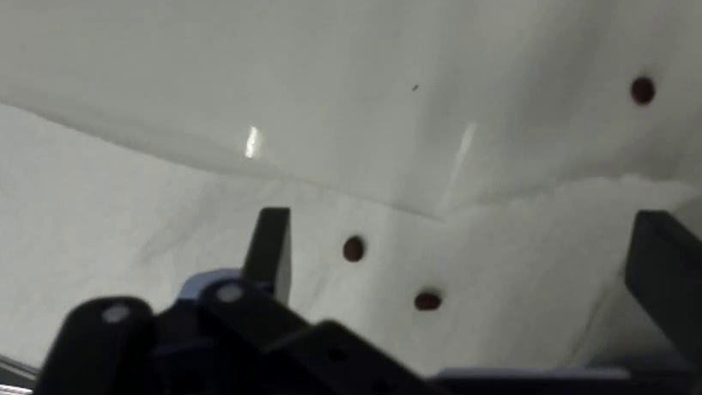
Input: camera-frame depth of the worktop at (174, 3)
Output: 20.0 cm
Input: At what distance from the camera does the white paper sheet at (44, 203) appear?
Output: 22.1 cm
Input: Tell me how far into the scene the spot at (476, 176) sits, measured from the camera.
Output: 23.5 cm
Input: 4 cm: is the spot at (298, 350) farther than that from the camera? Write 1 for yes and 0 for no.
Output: 1
